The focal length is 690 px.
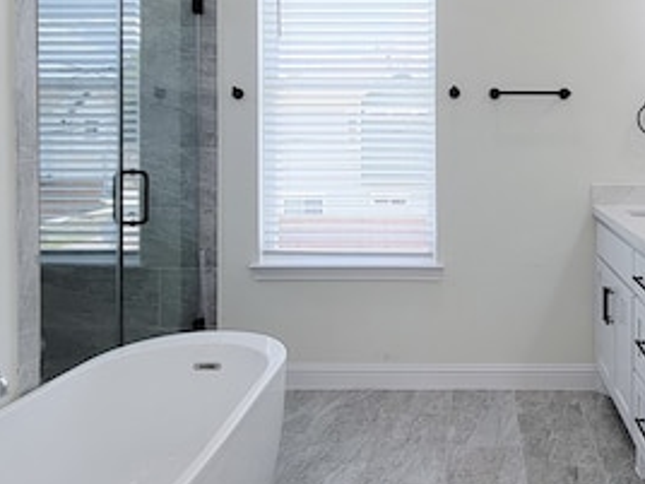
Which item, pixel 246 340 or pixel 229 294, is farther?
pixel 229 294

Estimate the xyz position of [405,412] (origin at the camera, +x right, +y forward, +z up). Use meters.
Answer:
(0.39, 3.09, -0.74)

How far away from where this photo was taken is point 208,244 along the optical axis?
3484mm

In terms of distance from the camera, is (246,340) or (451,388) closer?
(246,340)

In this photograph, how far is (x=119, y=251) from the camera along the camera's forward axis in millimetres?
2909

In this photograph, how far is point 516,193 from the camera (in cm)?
315

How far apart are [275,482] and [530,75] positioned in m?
2.02

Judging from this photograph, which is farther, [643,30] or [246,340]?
[643,30]

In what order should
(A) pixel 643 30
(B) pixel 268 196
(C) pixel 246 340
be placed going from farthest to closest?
(B) pixel 268 196
(A) pixel 643 30
(C) pixel 246 340

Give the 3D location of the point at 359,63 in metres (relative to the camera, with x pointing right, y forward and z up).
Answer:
(0.19, 3.26, 0.86)

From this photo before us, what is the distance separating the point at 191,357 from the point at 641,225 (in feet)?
5.51

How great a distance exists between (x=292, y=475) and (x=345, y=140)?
1510 millimetres

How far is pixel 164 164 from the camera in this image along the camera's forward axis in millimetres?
3146

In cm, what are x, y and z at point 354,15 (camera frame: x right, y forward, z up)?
(17, 324, 110)

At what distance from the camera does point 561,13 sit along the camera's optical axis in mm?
2984

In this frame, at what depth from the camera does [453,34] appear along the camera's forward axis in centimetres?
310

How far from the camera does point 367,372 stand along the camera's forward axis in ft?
11.1

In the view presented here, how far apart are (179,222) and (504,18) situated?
1770mm

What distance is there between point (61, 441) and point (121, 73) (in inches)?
54.3

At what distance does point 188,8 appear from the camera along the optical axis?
10.6ft

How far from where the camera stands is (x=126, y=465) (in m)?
2.30

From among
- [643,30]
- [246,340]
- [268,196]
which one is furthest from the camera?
[268,196]

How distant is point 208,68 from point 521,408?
2.15m
